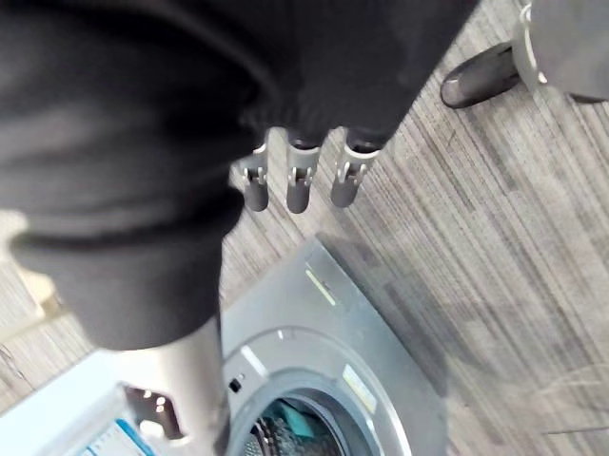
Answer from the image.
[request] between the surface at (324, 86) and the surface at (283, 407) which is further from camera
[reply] The surface at (283, 407).
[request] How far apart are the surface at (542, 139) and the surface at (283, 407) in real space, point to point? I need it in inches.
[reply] Around 24 inches.
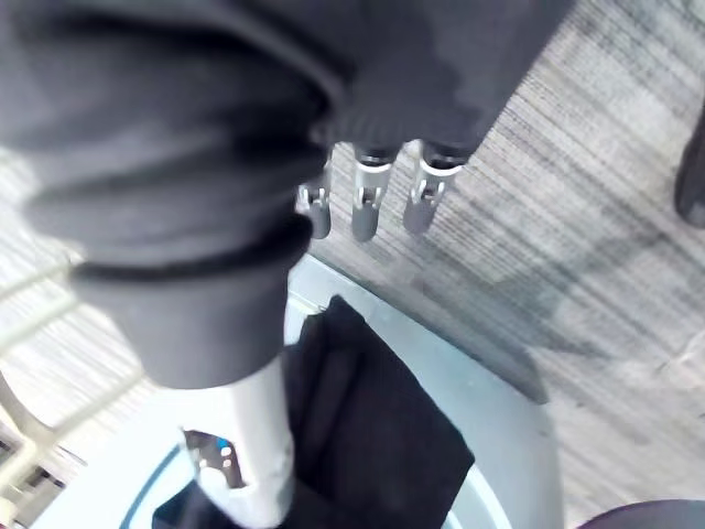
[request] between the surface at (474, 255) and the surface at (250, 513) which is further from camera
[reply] The surface at (474, 255).
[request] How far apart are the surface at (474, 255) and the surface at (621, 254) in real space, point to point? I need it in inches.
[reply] Around 7 inches.
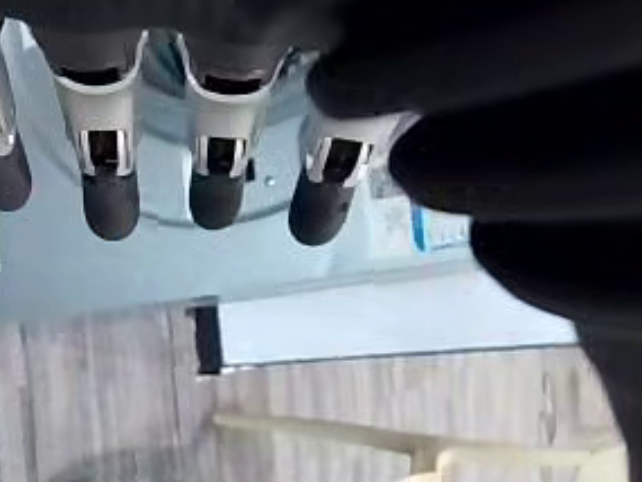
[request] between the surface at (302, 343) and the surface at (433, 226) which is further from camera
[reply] The surface at (302, 343).
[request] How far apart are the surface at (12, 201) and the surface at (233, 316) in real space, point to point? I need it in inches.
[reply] Around 40 inches.
